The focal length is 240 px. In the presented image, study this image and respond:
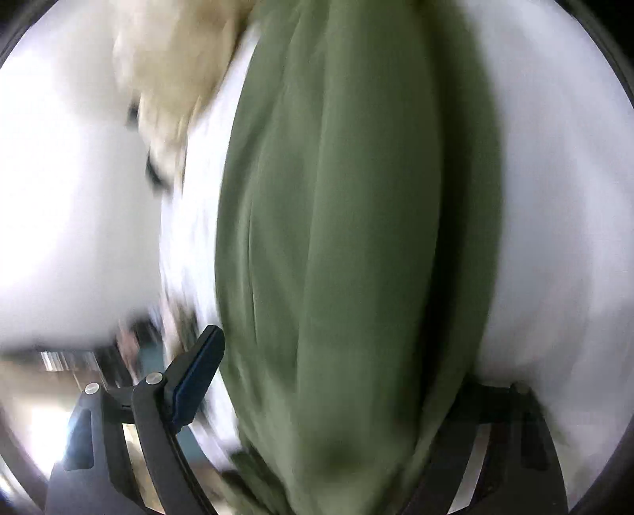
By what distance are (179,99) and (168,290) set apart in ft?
2.628

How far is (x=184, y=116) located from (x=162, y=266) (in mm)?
1035

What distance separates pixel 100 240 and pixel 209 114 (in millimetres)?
1517

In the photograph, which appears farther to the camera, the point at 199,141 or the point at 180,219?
the point at 180,219

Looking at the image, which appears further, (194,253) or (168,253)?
(168,253)

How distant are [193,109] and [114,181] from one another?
1.388 meters

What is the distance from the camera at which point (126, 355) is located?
1002 mm

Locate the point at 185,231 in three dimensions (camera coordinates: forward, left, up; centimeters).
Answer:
(46.7, 25.8, 6.9)

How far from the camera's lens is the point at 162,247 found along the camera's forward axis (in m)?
1.205

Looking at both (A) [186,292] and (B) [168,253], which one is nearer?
(A) [186,292]

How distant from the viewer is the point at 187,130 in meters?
0.462

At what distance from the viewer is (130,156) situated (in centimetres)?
125.5

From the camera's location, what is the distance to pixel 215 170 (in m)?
0.282

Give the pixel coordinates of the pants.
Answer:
[356,237]

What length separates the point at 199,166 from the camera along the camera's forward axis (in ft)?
1.194

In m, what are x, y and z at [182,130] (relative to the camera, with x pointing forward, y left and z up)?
(0.453, 0.292, 0.313)

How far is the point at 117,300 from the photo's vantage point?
52.06 inches

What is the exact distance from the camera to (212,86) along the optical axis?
1.120 ft
